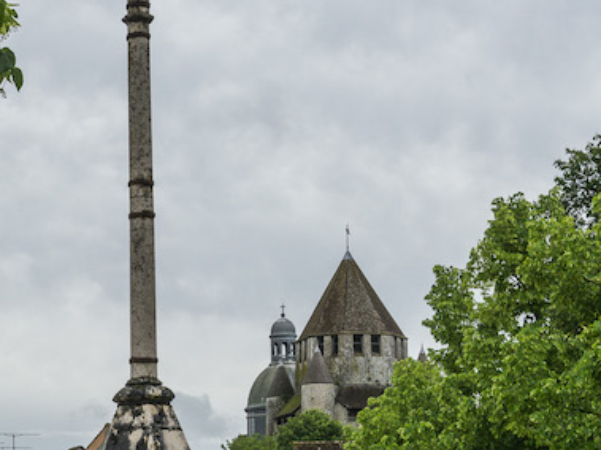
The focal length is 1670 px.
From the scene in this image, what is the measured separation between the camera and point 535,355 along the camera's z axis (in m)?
20.6

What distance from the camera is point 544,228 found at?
23.3m

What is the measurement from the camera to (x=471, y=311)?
92.7 ft

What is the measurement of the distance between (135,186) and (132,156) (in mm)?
346

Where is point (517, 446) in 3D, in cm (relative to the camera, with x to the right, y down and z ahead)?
(295, 302, 2306)

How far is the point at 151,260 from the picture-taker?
1737 cm

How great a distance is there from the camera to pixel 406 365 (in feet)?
113

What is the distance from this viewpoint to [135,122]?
1778 centimetres

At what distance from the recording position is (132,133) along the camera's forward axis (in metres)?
17.7

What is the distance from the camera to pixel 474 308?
89.7 feet

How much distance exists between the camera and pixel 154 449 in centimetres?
1660

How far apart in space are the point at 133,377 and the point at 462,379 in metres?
11.0

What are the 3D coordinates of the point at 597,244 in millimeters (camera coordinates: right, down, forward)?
(3709, 259, 21519)

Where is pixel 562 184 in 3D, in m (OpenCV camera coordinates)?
(7.77, -1.19, 51.14)
